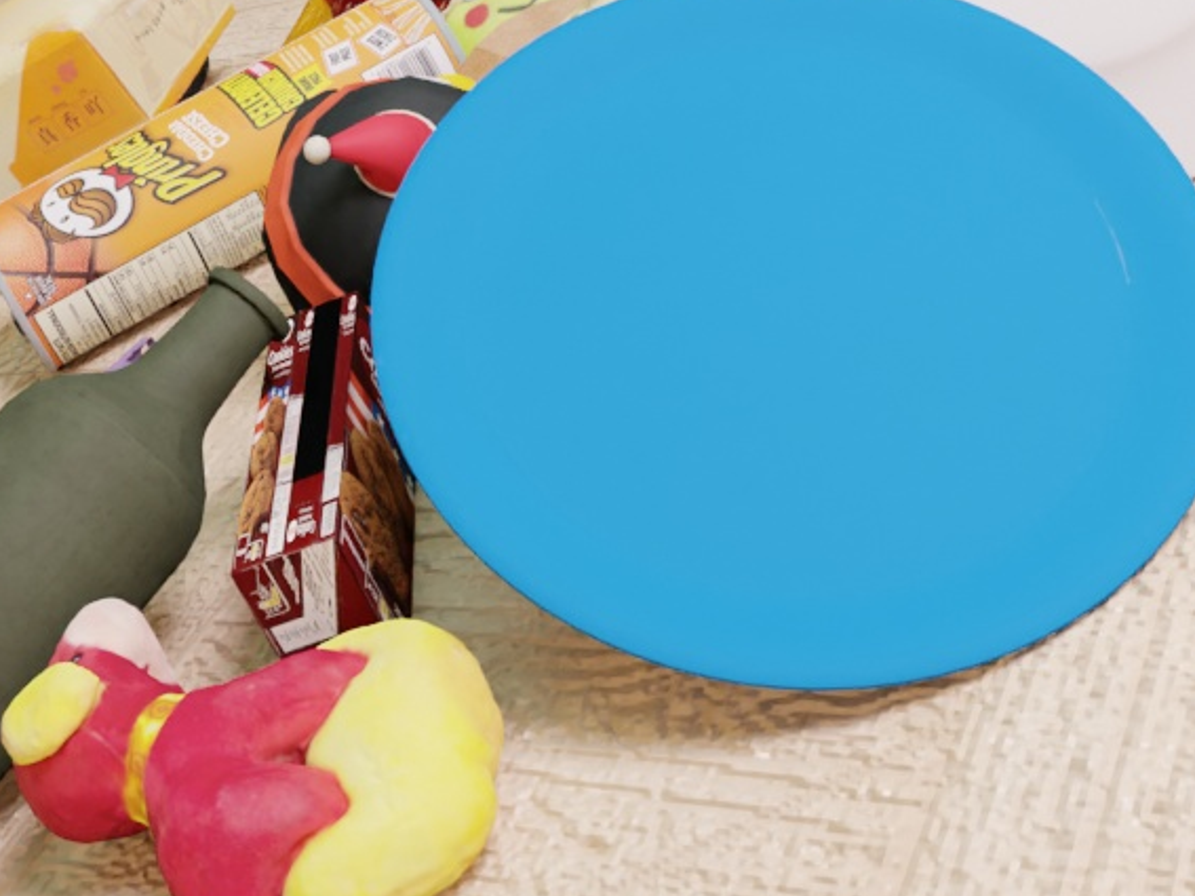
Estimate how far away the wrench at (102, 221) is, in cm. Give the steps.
Opposite edges: (3, 295), (223, 168)
True span parallel to the image plane ≈ 12.8 cm
Span in the image = √((223 − 3)² + (295 − 168)²) = 254 px
Focal length ≈ 1930 px
Depth = focal length × true span / span in the image = 1930 × 12.8 / 254 = 97.3 cm
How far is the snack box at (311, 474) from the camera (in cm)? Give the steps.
Opposite edges: (320, 304), (320, 643)
True span parallel to the image plane ≈ 10.5 cm
Span in the image = 643 − 304 = 339 px
Depth = focal length × true span / span in the image = 1930 × 10.5 / 339 = 59.8 cm
